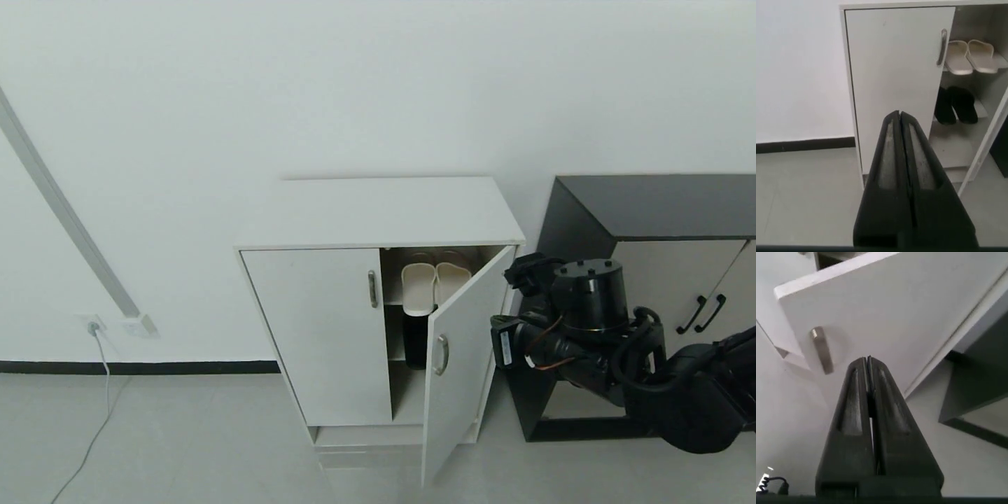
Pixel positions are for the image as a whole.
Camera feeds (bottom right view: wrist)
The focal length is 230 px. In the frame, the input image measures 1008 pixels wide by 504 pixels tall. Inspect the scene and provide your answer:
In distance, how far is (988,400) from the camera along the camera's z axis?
647 mm

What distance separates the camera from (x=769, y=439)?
0.894 m

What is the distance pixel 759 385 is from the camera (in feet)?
3.063

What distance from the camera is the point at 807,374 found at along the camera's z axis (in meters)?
0.980

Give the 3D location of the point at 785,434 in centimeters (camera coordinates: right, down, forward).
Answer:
(-39.9, 23.7, 90.3)

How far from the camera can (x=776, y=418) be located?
90.7cm

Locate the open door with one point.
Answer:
[922, 309]

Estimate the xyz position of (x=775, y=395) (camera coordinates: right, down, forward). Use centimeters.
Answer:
(-45.9, 7.3, 92.9)

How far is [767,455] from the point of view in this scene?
2.874 ft

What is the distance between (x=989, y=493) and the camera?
91.8 cm

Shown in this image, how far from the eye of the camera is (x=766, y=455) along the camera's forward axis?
2.872ft
